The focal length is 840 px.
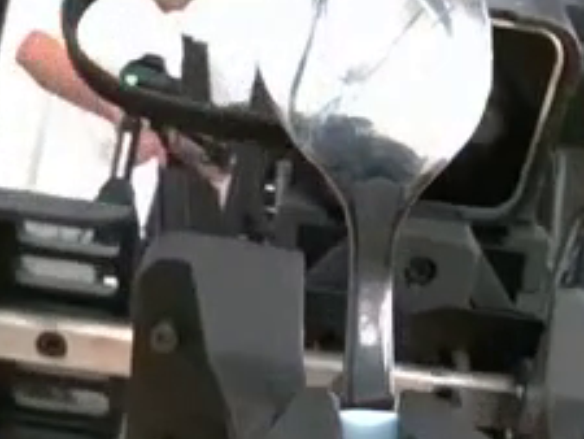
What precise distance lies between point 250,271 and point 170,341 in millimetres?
20

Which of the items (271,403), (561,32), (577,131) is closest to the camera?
(271,403)

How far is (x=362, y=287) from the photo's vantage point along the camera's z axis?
0.114m

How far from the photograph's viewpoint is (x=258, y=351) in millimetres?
141

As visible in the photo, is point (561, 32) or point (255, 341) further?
point (561, 32)

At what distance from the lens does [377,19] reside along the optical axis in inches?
4.81

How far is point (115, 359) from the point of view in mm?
172

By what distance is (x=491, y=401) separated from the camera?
166 millimetres

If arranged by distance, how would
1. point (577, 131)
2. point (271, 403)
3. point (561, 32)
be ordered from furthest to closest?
point (577, 131)
point (561, 32)
point (271, 403)

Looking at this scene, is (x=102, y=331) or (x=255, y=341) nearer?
(x=255, y=341)

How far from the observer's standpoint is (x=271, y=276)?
0.492 feet

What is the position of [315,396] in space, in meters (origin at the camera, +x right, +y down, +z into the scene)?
(0.003, 0.021, 0.101)

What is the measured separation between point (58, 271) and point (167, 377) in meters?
0.040

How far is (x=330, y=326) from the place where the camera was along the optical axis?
0.170m

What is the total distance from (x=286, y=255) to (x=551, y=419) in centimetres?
5.3

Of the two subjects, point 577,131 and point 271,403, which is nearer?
point 271,403

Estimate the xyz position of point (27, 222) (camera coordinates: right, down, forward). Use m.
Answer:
(-0.052, 0.001, 0.168)

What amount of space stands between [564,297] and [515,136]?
38 millimetres

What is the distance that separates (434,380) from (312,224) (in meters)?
0.041

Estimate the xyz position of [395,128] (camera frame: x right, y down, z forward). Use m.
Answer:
(0.015, -0.013, 0.120)

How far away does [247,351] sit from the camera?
0.461 ft

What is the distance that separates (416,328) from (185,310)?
0.160 ft

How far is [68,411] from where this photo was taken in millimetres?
183
